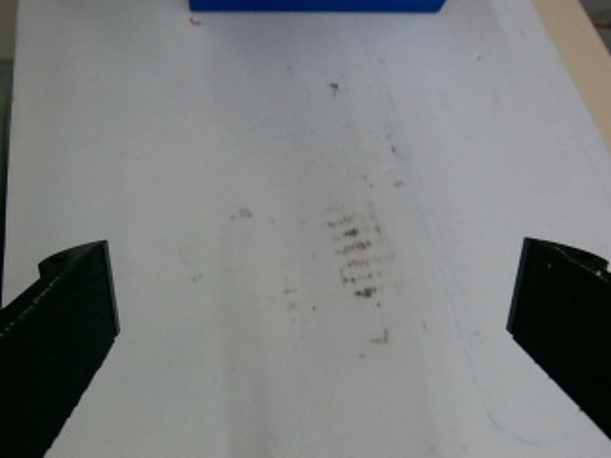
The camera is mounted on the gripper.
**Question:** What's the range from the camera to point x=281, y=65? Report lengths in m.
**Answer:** 0.358 m or so.

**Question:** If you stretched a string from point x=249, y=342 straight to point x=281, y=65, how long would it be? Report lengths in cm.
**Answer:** Best guess: 23.4 cm.

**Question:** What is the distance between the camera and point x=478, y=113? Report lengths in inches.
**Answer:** Close to 15.2 in.

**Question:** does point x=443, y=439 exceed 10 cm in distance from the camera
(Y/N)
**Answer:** Y

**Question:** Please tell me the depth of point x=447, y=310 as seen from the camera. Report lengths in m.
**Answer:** Around 0.310 m.

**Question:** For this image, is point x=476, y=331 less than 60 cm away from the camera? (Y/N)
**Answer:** Y

